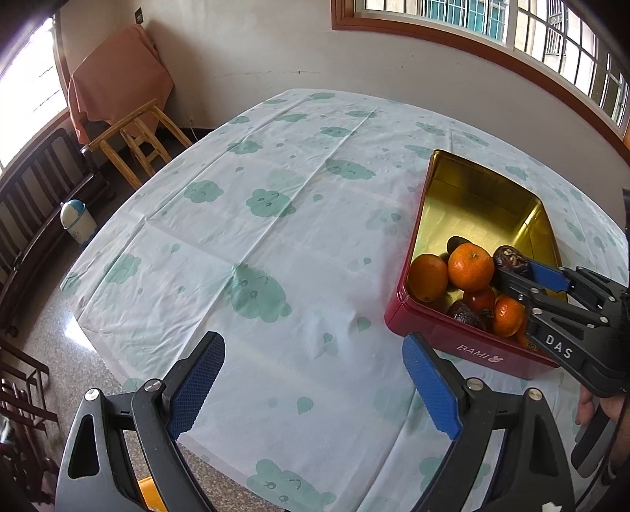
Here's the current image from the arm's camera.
Operator: Less than 10 cm from the camera: is that where point (319, 295) is? Write 1 for yes and 0 for no.
Robot: 0
Operator: Less than 30 cm from the camera: is that where point (447, 96) is? Write 1 for yes and 0 for no.
Robot: 0
Operator: Less than 24 cm from the camera: is that where point (442, 448) is? Write 1 for yes and 0 for no.
Robot: 1
Operator: Less than 40 cm from the camera: is that where point (318, 253) is? Write 1 for yes and 0 for no.
Robot: 1
